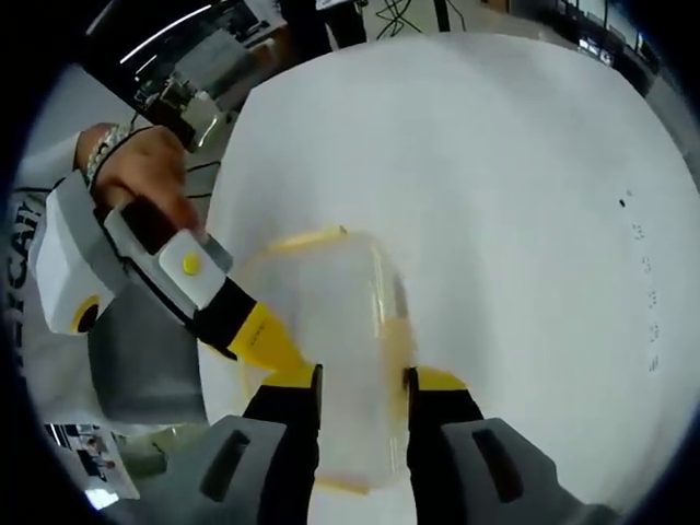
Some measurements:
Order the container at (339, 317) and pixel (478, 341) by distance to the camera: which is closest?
Looks like pixel (478, 341).
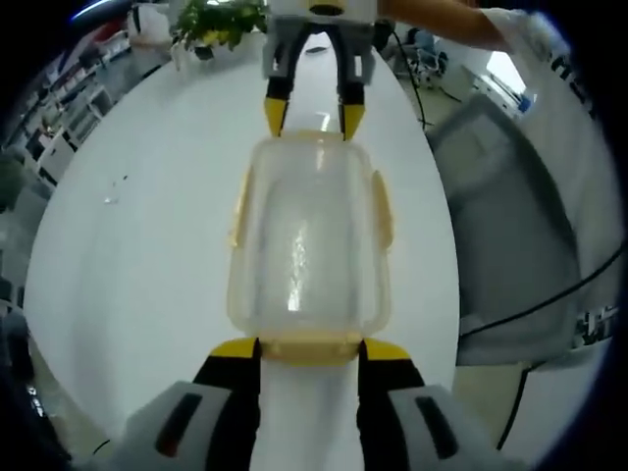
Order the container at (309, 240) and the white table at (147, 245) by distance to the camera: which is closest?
Looks like the container.
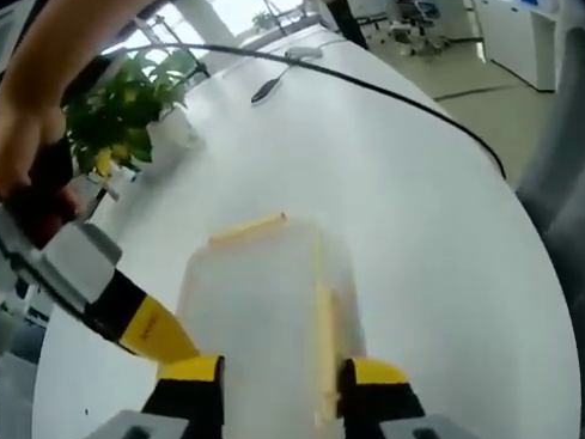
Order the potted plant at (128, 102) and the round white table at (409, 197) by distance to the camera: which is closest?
Looks like the round white table.
